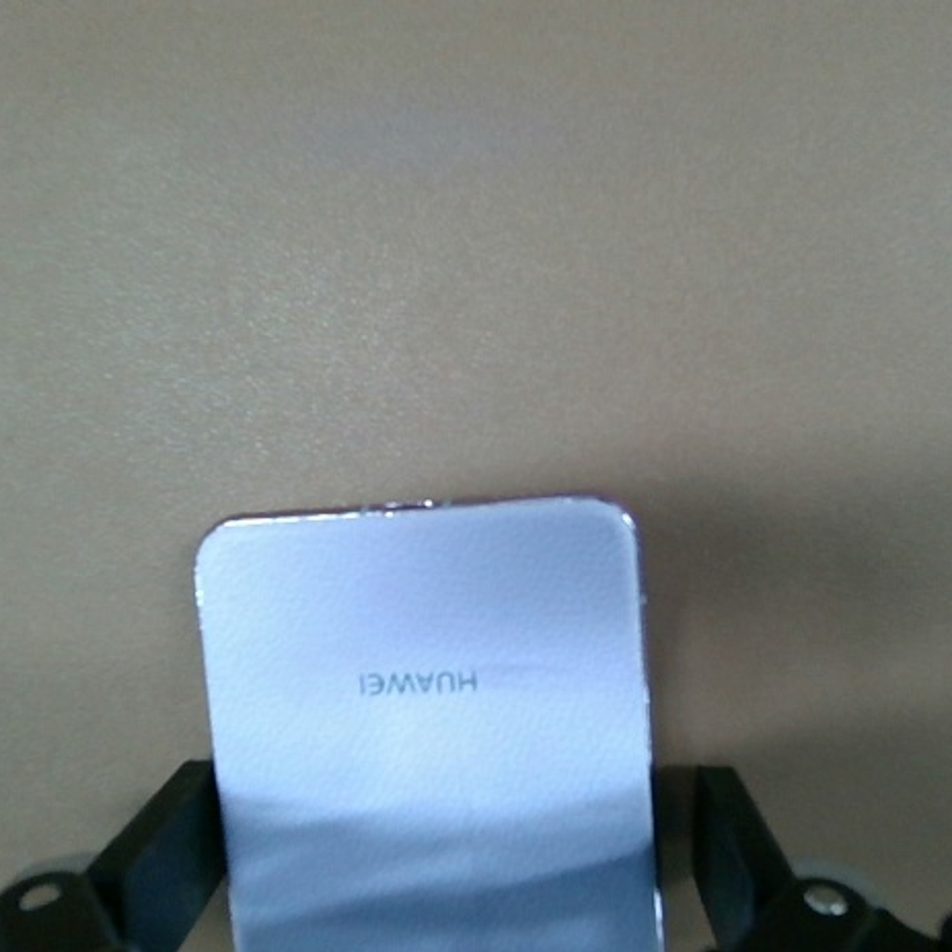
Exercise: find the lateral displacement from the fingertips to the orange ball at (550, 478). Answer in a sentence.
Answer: I'd need a view that shows the orange ball, and this one doesn't.
how much do i slide the jaws over and up or down so they're lined up on the phone at (430, 743)
Answer in a sentence.
Answer: The move is 0.005 meters to the left and 0.021 meters up.
